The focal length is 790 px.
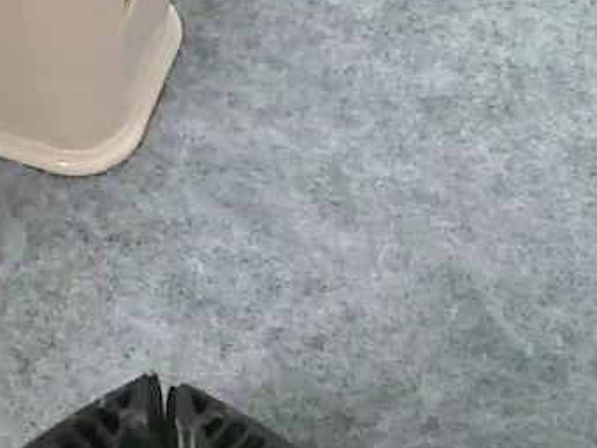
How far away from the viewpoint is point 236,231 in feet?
0.666

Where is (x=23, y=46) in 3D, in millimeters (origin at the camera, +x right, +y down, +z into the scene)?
(-61, -40, 174)

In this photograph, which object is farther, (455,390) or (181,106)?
(181,106)

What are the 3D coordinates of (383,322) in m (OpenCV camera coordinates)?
(0.021, 0.024, 0.195)

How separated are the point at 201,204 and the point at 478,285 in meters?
0.074

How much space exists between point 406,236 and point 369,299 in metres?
0.022

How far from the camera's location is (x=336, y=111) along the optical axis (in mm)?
228

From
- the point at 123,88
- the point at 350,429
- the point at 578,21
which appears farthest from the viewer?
the point at 578,21

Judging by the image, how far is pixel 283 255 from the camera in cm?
20.1

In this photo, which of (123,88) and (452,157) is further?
(452,157)

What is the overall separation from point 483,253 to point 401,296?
0.026 m

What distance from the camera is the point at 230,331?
0.189 metres

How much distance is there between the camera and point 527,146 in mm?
230

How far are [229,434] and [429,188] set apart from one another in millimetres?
119

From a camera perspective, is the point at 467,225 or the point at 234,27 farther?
the point at 234,27

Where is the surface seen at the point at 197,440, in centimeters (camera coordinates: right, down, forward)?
(-1.5, 3.1, 11.3)

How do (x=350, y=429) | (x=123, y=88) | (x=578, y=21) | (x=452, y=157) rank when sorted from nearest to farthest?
(x=350, y=429)
(x=123, y=88)
(x=452, y=157)
(x=578, y=21)

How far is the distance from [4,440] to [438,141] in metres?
0.139

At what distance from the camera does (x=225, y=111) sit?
22.3cm

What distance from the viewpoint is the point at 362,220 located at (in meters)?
0.210

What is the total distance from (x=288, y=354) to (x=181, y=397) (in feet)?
0.218

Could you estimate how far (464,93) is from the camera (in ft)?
0.781

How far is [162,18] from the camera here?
0.727ft
